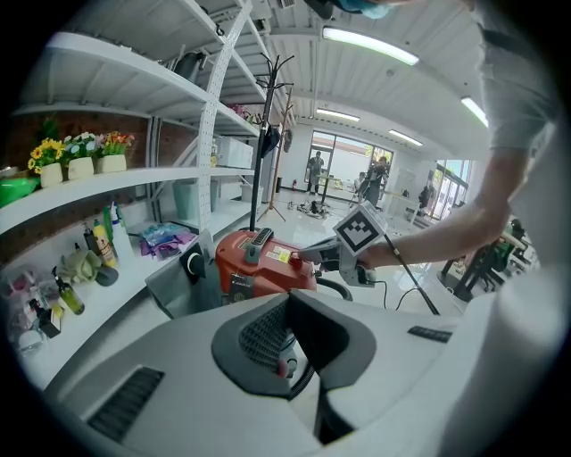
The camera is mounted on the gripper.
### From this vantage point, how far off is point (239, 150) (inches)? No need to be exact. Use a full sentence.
From the lens, point (239, 150) is about 44in away.

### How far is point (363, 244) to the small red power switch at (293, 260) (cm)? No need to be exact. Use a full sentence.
Going straight from point (363, 244) to the small red power switch at (293, 260) covers 18cm.

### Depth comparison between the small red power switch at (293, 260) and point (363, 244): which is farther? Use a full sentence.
Ranking the small red power switch at (293, 260) and point (363, 244) by depth, the farther comes out as the small red power switch at (293, 260).

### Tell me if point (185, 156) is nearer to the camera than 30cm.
nope

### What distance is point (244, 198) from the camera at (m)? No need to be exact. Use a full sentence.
The range from the camera to point (244, 198) is 1.78m.

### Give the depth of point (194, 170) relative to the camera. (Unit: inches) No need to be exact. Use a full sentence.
From where the picture was taken, point (194, 170) is about 24in away.

